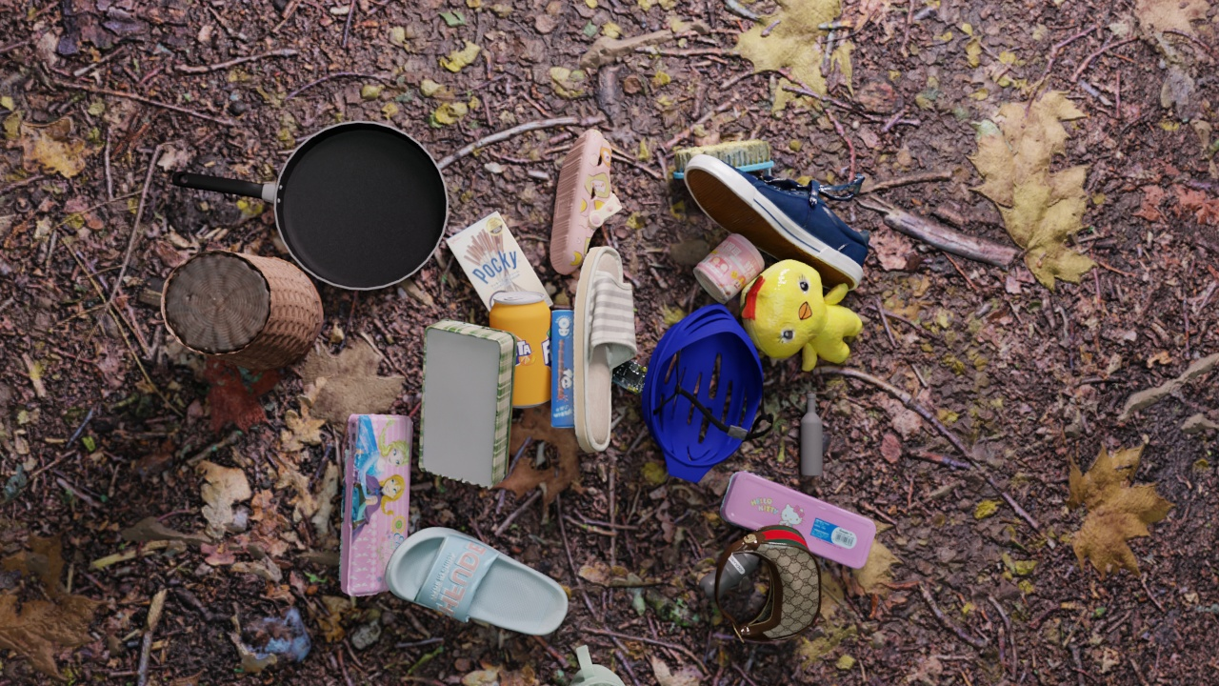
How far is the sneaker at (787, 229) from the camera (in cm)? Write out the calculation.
Opposite edges: (688, 161), (865, 259)
Real size across the line of sight ~ 27.4 cm
Size in the image = sqrt((865 - 688)**2 + (259 - 161)**2) = 202 px
Focal length ~ 870 px
Distance = focal length * real size / size in the image = 870 * 27.4 / 202 = 118.0 cm
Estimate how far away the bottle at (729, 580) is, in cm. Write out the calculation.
Opposite edges: (705, 594), (755, 554)
Real size across the line of sight ~ 8.7 cm
Size in the image = sqrt((755 - 705)**2 + (594 - 554)**2) = 64 px
Distance = focal length * real size / size in the image = 870 * 8.7 / 64 = 118.3 cm
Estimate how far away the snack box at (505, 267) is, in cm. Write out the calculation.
Opposite edges: (493, 212), (549, 305)
Real size across the line of sight ~ 14.8 cm
Size in the image = sqrt((549 - 493)**2 + (305 - 212)**2) = 109 px
Distance = focal length * real size / size in the image = 870 * 14.8 / 109 = 118.1 cm
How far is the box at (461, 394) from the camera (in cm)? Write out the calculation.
Opposite edges: (470, 323), (463, 482)
Real size across the line of sight ~ 20.3 cm
Size in the image = sqrt((470 - 463)**2 + (482 - 323)**2) = 159 px
Distance = focal length * real size / size in the image = 870 * 20.3 / 159 = 111.1 cm
